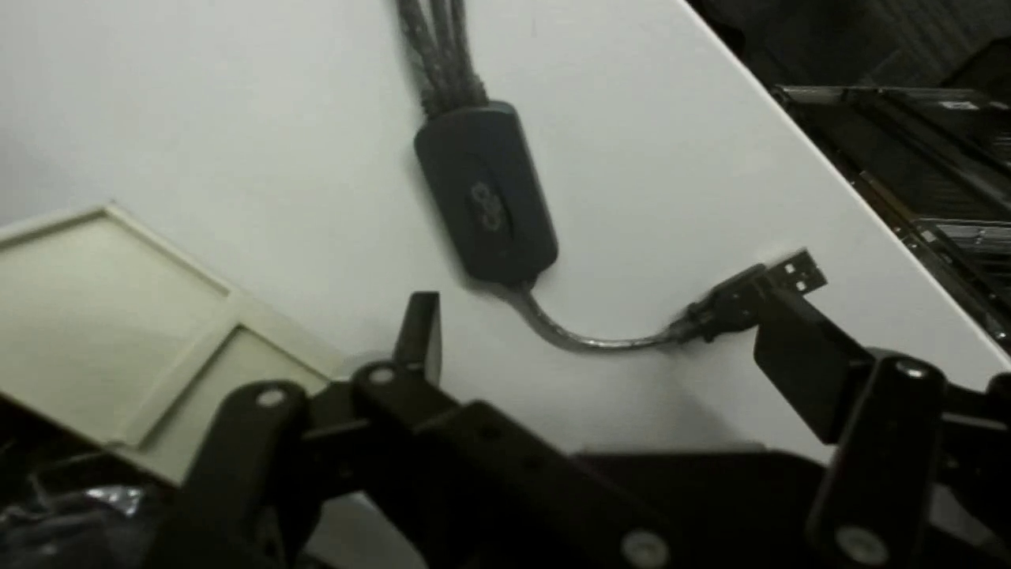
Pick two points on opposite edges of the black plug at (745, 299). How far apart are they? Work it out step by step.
Physical size ≈ 4.5 cm
Endpoints: (677, 336), (815, 263)
Apparent size = sqrt((815 - 677)^2 + (336 - 263)^2) = 156 px
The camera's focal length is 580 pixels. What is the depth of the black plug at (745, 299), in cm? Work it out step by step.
Depth = focal length * physical size / apparent size = 580 * 4.5 / 156 = 16.7 cm
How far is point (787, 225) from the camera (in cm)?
16.6
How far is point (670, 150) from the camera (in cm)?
15.8
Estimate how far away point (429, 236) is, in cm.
17.8
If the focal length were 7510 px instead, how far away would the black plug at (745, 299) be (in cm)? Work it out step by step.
Depth = focal length * physical size / apparent size = 7510 * 4.5 / 156 = 216.6 cm
